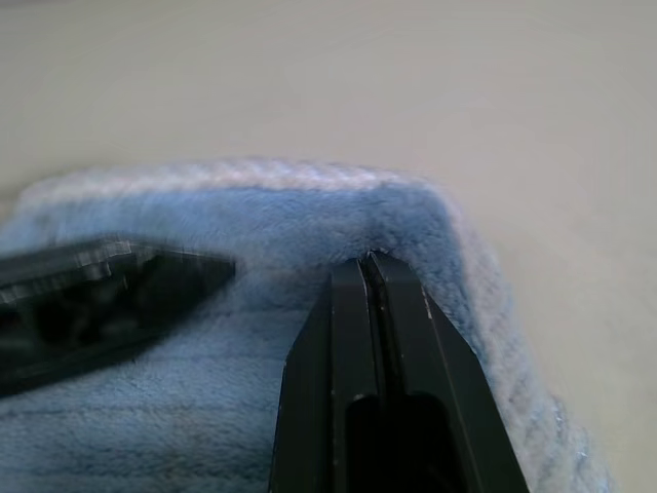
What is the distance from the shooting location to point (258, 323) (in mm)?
100

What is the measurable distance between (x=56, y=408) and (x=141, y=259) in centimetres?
3.7

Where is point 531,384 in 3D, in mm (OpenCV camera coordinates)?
(42, 28, 82)

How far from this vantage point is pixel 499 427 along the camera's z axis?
0.057m

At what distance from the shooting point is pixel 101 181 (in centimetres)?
11.4

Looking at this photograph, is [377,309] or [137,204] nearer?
[377,309]

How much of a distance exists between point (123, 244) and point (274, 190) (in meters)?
0.040

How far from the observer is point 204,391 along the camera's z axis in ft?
0.289

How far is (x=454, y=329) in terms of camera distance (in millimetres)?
70

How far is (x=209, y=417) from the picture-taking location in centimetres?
8.5

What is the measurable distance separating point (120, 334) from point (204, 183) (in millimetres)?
45

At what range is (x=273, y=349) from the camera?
3.75 inches

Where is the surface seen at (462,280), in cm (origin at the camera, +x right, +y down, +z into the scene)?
(3.1, 0.8, 9.2)

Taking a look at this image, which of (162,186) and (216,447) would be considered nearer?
(216,447)

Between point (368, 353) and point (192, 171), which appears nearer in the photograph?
point (368, 353)

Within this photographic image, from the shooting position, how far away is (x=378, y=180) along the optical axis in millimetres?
108

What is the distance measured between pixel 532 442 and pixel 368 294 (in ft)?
0.137

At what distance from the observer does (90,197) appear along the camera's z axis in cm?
11.0

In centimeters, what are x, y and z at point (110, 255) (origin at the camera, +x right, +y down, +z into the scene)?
(-4.8, 0.2, 9.0)
